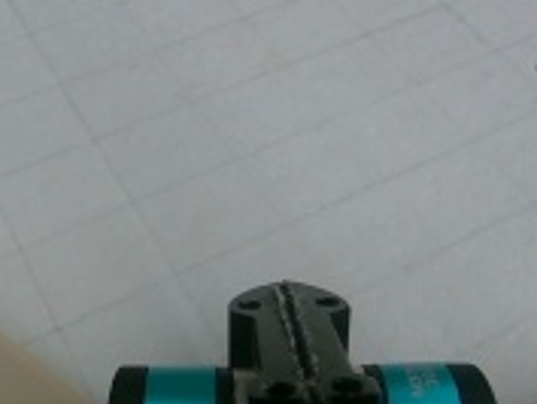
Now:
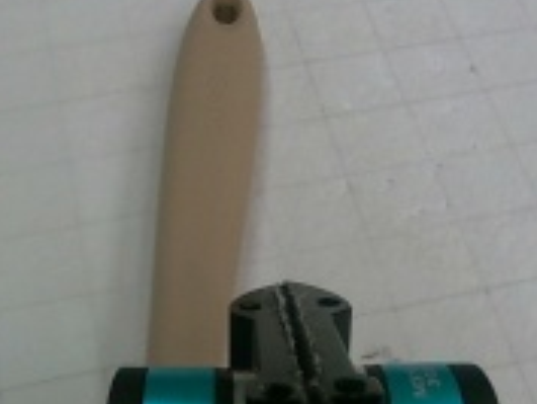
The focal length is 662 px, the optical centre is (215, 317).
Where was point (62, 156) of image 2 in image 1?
out of view
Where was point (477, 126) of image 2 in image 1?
out of view
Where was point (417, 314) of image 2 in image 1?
out of view
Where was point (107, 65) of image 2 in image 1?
out of view
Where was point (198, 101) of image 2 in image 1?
out of view
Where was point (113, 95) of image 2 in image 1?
out of view
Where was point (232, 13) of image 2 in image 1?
out of view
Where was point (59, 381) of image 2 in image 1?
out of view
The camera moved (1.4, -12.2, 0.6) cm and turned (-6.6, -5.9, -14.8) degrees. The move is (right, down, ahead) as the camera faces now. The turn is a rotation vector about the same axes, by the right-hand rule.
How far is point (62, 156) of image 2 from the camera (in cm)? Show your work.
Match in image 1: out of view, so can't triangulate
Estimated depth ≈ 17.4 cm
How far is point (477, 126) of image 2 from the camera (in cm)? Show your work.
Match in image 1: out of view, so can't triangulate
Estimated depth ≈ 18.1 cm
